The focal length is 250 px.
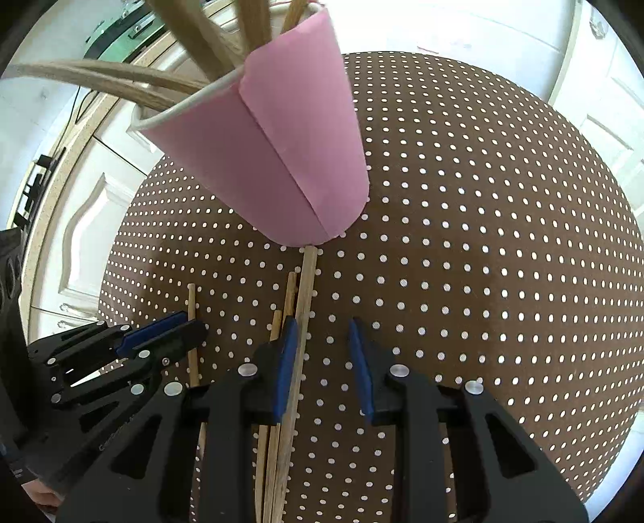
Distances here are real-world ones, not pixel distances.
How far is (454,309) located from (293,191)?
9.4cm

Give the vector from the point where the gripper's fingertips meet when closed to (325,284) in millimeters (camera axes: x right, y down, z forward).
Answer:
(1, -25, 3)

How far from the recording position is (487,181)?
0.122 meters

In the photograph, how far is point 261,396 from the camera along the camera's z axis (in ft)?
0.215

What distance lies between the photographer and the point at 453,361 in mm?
103

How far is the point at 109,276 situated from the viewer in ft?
0.630

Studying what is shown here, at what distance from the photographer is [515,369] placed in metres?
0.091

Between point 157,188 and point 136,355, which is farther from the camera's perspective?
point 157,188

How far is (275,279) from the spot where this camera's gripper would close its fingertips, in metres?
0.040

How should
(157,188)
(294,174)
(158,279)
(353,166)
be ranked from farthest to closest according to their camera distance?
(157,188), (158,279), (353,166), (294,174)

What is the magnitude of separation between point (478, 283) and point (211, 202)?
185mm

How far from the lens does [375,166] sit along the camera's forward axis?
0.473 ft

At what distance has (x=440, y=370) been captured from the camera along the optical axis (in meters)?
0.104

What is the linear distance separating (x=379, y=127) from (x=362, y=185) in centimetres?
6.4

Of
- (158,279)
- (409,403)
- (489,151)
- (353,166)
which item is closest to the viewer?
(409,403)

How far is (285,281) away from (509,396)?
0.467 ft

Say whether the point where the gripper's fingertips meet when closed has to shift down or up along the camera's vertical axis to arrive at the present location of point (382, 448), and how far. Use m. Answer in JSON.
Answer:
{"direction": "down", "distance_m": 0.060}

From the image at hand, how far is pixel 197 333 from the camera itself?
0.433 ft

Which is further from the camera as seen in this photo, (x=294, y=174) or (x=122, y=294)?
(x=122, y=294)

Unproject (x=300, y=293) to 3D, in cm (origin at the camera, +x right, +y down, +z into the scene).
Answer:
(-1.1, 1.7, 13.2)

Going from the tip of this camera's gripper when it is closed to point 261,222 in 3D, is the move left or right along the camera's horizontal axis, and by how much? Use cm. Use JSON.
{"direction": "left", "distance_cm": 2.9}

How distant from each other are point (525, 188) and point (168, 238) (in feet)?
0.871

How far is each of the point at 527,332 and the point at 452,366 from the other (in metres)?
0.048

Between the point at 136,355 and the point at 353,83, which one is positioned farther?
the point at 353,83

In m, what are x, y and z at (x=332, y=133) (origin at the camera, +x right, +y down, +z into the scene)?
(0.004, -0.045, 0.078)

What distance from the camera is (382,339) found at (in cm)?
11.6

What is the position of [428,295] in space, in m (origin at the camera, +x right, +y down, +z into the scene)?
(0.054, 0.017, 0.116)
